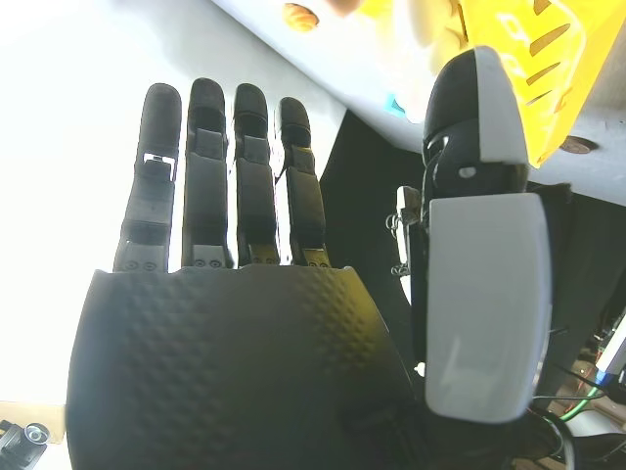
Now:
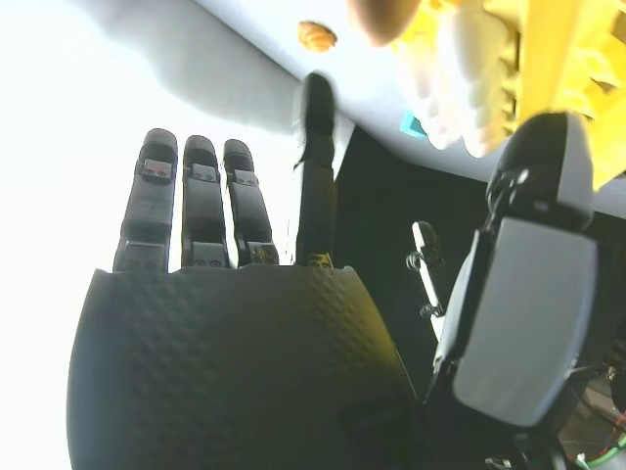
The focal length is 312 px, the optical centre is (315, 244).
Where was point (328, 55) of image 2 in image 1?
[312, 35]
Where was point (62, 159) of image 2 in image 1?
[71, 122]
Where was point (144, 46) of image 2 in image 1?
[146, 24]
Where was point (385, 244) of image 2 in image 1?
[376, 227]
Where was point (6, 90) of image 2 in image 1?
[25, 57]
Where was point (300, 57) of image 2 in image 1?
[289, 39]
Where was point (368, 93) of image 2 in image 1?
[353, 75]
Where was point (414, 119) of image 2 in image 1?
[394, 98]
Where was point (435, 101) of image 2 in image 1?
[400, 70]
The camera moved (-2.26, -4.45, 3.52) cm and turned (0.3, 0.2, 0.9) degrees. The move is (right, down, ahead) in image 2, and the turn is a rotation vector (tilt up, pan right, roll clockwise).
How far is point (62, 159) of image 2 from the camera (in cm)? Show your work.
In image 1: (71, 122)
Lens distortion: too large to triangulate
Estimated depth ~ 29.2 cm
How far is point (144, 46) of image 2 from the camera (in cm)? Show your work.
In image 1: (146, 24)
Lens distortion: too large to triangulate
Estimated depth ~ 31.0 cm
